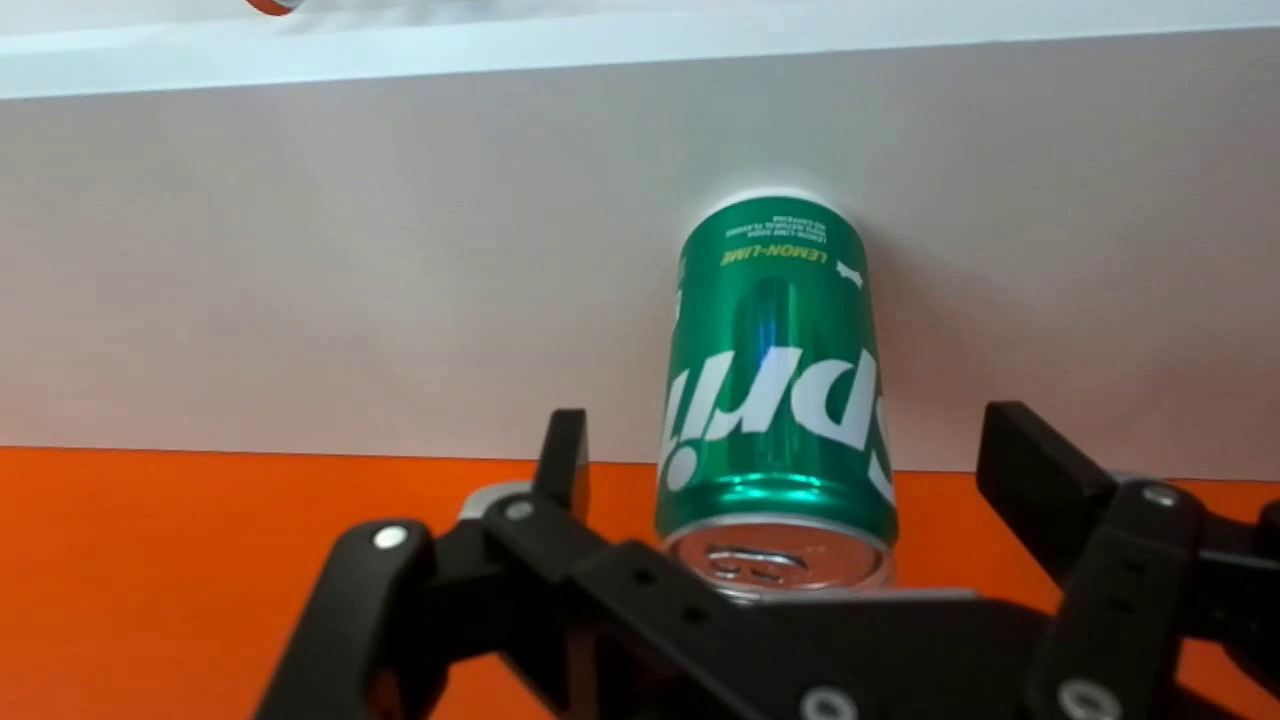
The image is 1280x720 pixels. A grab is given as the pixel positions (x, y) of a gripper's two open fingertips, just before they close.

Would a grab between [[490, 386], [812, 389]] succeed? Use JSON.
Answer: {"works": false, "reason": "finger_hits_object"}

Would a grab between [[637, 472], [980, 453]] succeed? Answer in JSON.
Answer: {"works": true}

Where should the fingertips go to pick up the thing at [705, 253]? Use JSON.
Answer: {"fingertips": [[617, 442], [940, 444]]}

